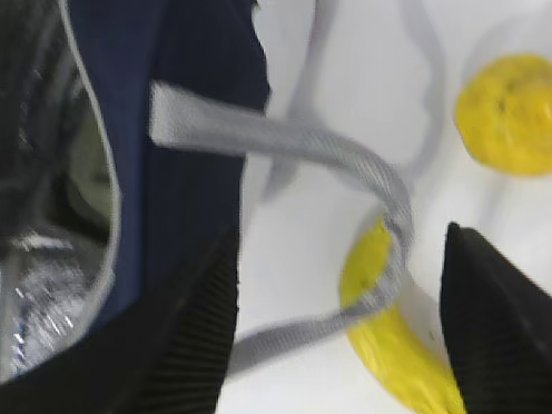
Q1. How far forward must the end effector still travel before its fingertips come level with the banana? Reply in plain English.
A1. It's 5.3 inches.

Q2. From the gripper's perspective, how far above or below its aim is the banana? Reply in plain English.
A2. Nudge it 6.2 inches down.

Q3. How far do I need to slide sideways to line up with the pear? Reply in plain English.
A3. 3.8 inches right or so.

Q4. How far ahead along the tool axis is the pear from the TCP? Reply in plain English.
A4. About 6.0 inches.

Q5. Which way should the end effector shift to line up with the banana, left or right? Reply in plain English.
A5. From what I can see, right.

